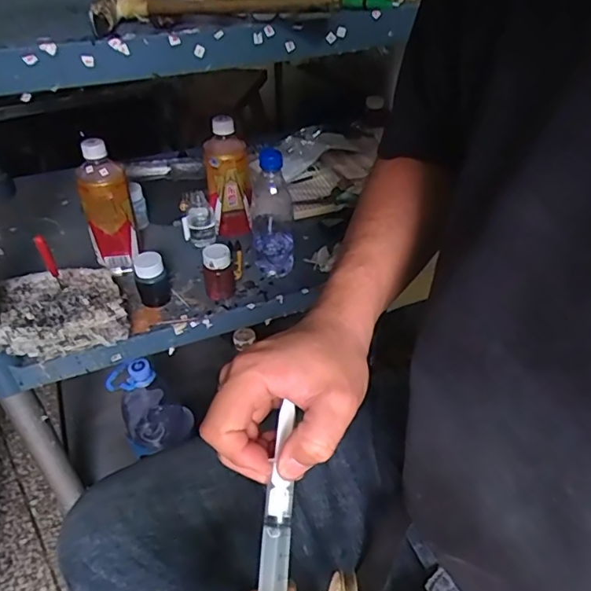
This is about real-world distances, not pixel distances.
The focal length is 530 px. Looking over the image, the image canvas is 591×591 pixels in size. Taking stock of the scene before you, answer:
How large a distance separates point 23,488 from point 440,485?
1015mm

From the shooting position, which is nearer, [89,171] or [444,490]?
[444,490]

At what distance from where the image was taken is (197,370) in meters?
1.123

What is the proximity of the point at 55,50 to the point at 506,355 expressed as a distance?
43.5 centimetres

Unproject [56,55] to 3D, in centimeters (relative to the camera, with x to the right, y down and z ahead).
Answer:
(-20.4, -20.4, 45.6)

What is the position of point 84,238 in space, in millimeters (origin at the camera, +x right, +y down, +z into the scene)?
(-343, -93, 866)

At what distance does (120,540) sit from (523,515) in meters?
0.377

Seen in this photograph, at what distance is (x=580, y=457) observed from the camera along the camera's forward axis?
0.255m

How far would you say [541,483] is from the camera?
26.3cm

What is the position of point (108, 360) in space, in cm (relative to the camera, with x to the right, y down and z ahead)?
(-23.7, 8.2, 67.3)

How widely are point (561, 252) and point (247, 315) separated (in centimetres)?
51.6

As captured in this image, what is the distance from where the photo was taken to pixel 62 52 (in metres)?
0.454

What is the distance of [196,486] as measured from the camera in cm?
48.7

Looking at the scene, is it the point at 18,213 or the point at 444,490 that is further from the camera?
the point at 18,213

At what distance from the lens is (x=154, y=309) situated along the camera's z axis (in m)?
0.717

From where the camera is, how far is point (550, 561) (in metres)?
0.250

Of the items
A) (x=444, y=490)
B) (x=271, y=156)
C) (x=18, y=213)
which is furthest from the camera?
(x=18, y=213)

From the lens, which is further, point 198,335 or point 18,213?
point 18,213

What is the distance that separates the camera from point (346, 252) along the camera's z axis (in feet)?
1.331

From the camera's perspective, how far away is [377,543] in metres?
0.376

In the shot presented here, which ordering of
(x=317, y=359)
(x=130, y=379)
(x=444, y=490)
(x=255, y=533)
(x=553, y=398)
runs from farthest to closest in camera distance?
(x=130, y=379)
(x=255, y=533)
(x=317, y=359)
(x=444, y=490)
(x=553, y=398)

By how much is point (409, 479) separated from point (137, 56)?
1.376 ft

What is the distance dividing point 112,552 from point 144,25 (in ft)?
1.645
